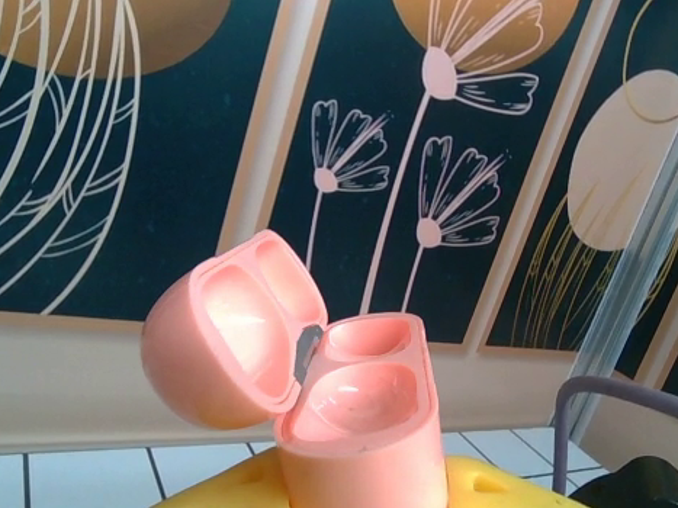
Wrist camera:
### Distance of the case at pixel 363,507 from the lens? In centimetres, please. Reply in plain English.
6.7 cm or so.

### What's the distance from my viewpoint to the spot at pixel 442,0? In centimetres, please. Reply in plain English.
Depth: 55.7 cm.

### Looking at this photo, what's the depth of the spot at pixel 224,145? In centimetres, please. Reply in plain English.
Its depth is about 51.1 cm.

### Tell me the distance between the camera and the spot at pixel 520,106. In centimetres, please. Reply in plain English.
It's roughly 64.8 cm from the lens.

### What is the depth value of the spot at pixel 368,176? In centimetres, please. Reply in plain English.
The camera is 58.8 cm from the spot at pixel 368,176.

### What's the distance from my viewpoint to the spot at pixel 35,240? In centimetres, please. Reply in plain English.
It's about 46.8 cm away.

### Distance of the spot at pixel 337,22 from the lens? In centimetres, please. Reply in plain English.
Close to 51.9 cm.

